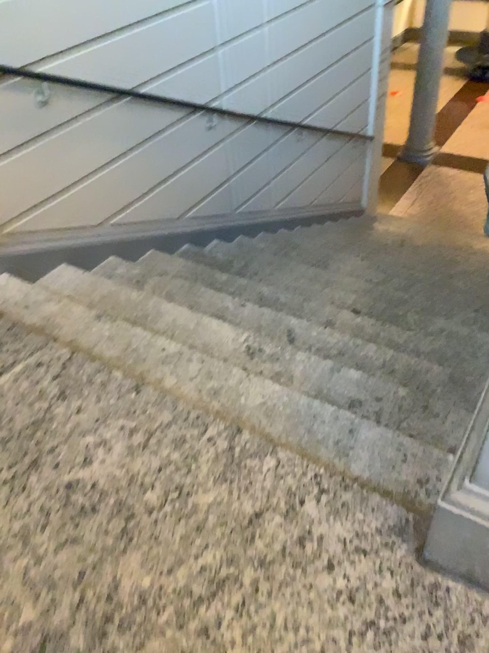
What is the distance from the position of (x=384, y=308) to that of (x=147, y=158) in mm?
1707

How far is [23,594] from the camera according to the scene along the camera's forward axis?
1312 millimetres

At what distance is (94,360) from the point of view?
77.9 inches

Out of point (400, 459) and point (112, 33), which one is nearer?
point (400, 459)

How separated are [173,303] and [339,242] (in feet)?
8.58

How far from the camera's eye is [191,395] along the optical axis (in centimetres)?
177

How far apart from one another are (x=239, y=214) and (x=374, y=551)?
3456mm

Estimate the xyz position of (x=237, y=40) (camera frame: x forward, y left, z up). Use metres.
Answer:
(3.75, 0.04, 1.92)

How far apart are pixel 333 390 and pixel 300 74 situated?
3.52 m

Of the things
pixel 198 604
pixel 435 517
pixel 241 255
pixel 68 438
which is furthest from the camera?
pixel 241 255

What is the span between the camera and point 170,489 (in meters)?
1.50

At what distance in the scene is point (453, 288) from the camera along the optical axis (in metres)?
3.91

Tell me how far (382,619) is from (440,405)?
1.05m

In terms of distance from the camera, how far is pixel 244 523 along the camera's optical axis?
4.60 ft

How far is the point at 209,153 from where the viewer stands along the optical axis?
388 cm

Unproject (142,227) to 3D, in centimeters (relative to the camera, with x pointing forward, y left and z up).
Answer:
(347, 64, 59)

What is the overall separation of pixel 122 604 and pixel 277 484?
0.48 meters

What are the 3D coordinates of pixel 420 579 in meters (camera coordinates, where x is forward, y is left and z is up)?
(1.26, -0.41, -0.60)

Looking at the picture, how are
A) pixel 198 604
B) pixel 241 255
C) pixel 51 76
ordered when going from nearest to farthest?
pixel 198 604 → pixel 51 76 → pixel 241 255

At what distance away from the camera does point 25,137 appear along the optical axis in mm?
2568

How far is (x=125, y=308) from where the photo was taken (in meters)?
2.55

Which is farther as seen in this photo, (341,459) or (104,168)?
(104,168)
